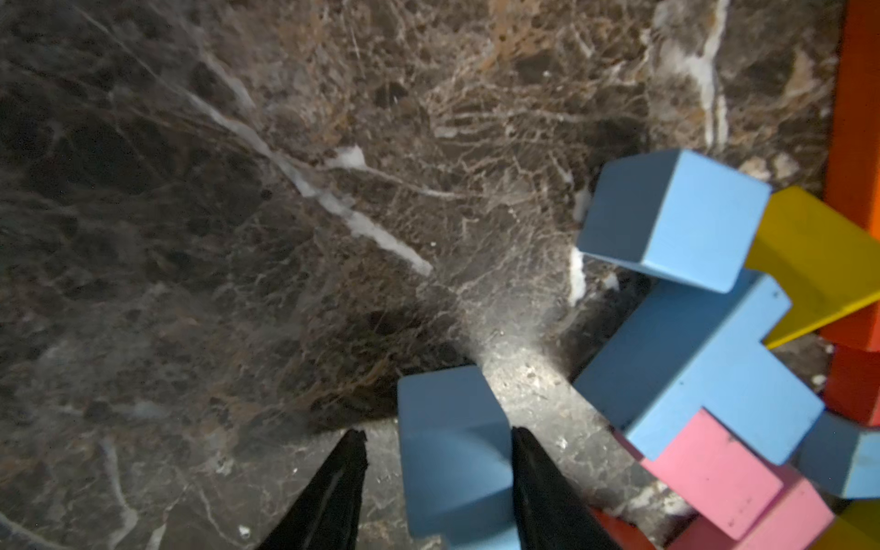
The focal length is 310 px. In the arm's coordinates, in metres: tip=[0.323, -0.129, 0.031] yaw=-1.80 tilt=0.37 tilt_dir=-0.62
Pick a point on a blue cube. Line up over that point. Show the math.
Blue cube: at (451, 457)
Going straight down, the gripper lands at: (432, 441)
Gap right in the image ≈ 0.002 m
Gap up in the image ≈ 0.009 m (measured parallel to the ground, though from here the point appears below the landing spot)
Image right, in the arm's axes = (cos(yaw), sin(yaw)) = (cos(-1.80), sin(-1.80)) = (-0.227, -0.974)
Image up, in the arm's axes = (-sin(yaw), cos(yaw)) = (0.974, -0.227)
Move = gap right · image right + gap up · image up = 0.002 · (-0.227, -0.974) + 0.009 · (0.974, -0.227) = (0.008, -0.004) m
Target = tip + move = (0.323, -0.129) + (0.008, -0.004) = (0.331, -0.133) m
Distance to move = √(0.008² + (-0.004)²) = 0.009 m
Lined up already (within 0.02 m)? 0.009 < 0.02, so yes
